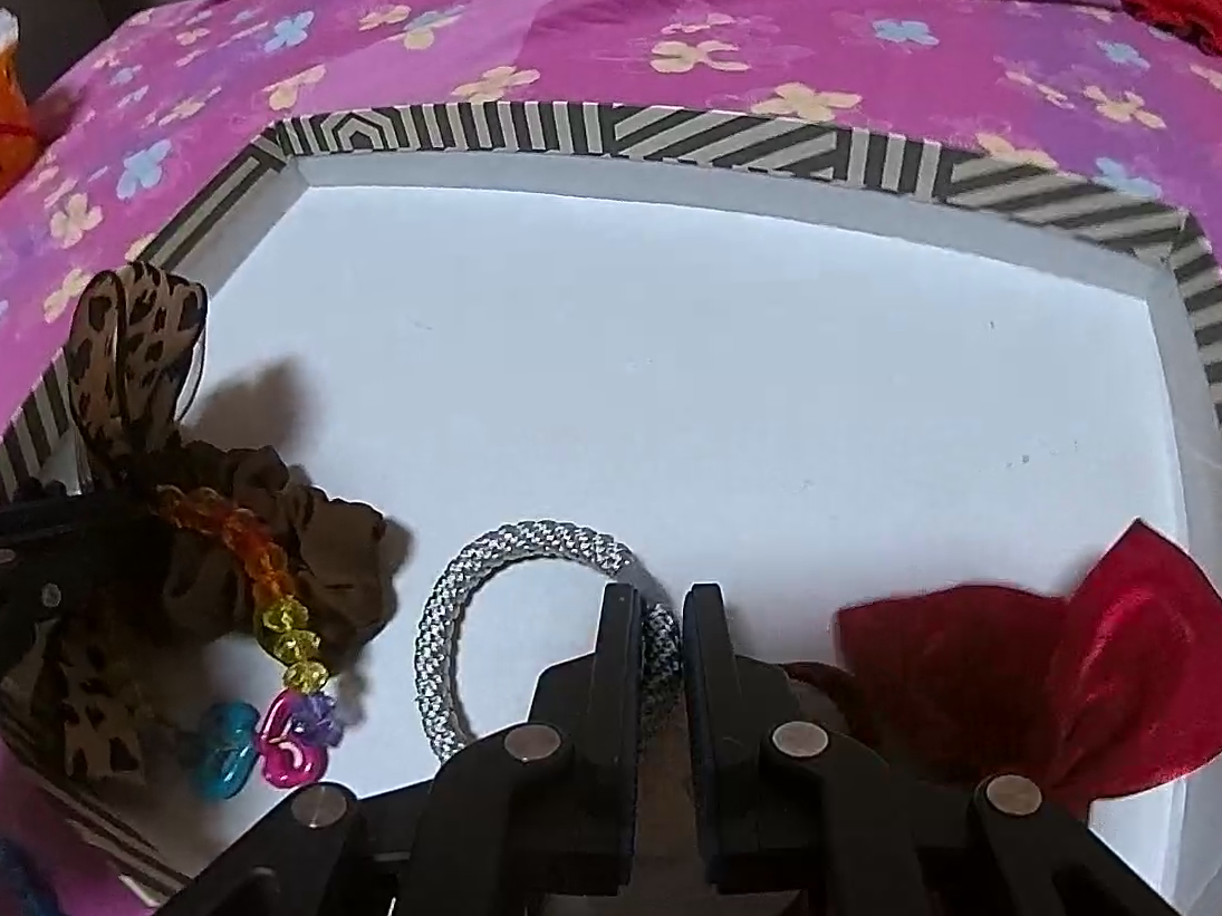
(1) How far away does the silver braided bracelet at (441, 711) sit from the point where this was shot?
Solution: Roughly 127 millimeters.
